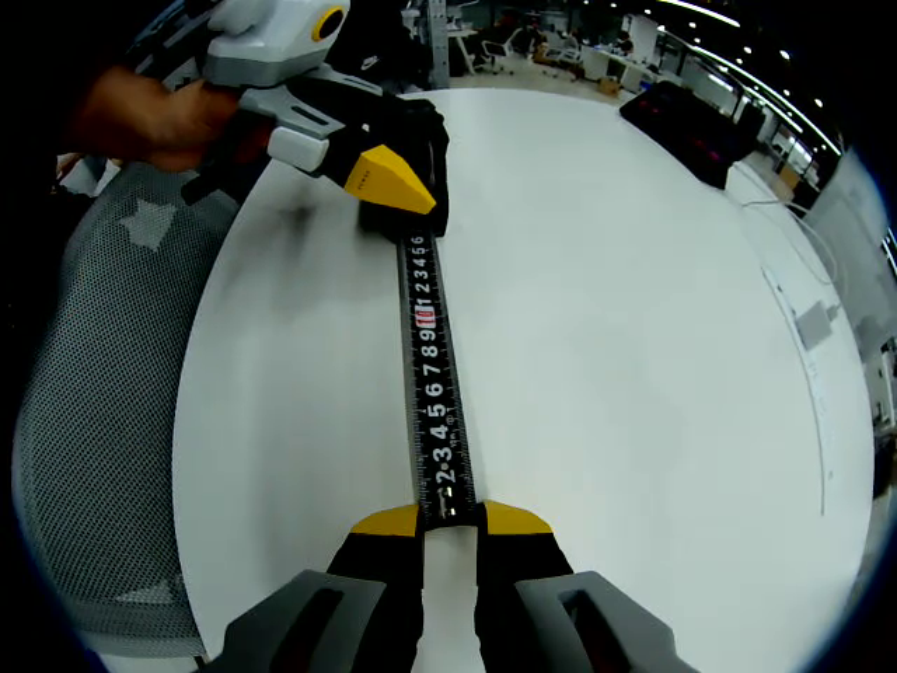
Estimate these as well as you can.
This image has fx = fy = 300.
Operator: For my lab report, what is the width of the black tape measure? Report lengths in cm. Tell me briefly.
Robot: About 2.1 cm, judging by the image.
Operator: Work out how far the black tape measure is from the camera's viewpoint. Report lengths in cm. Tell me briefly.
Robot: Somewhere near 10.6 cm.
